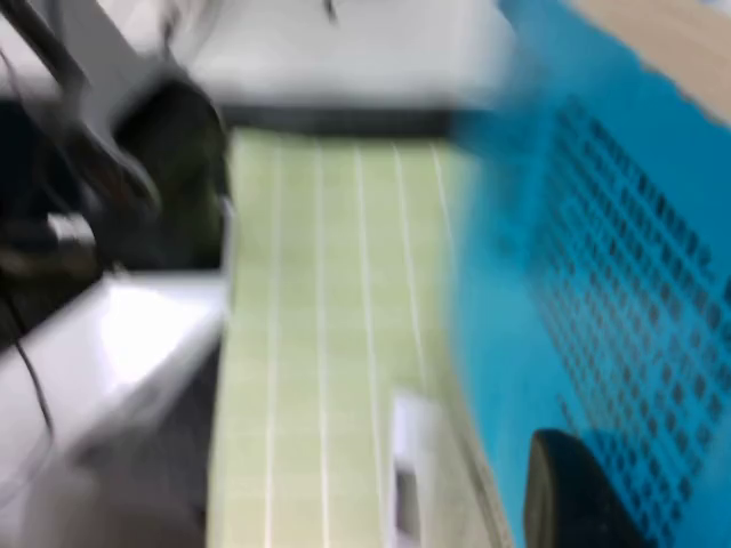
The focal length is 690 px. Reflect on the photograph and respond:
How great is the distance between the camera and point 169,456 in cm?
51.6

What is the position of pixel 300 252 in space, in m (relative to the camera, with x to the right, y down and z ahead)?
(-0.050, -0.026, 0.623)

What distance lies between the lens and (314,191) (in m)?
0.667

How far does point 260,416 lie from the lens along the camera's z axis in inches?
20.76

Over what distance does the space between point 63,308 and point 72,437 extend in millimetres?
120

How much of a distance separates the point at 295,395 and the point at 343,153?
0.274 meters

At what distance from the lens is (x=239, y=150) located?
0.698 m

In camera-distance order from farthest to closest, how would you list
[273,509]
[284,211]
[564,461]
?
[284,211] > [273,509] > [564,461]

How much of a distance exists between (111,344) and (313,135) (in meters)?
0.294

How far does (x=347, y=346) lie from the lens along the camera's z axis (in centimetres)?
56.5

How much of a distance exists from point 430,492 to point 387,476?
0.105 ft

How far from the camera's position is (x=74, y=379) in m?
0.550

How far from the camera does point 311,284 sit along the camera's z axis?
1.972 feet

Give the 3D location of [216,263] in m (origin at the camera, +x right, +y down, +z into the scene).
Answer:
(-0.125, -0.017, 0.614)

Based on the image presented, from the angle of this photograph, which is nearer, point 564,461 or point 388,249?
point 564,461

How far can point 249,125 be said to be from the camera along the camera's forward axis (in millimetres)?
719

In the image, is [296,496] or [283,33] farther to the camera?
[283,33]

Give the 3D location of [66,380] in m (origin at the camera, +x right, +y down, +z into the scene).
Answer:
(-0.229, 0.078, 0.549)

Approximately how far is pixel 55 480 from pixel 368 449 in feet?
0.746

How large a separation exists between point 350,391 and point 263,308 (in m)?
0.107

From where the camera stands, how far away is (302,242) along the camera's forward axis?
2.064 ft

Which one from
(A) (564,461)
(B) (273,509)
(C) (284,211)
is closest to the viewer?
(A) (564,461)

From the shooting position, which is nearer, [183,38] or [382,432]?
[382,432]
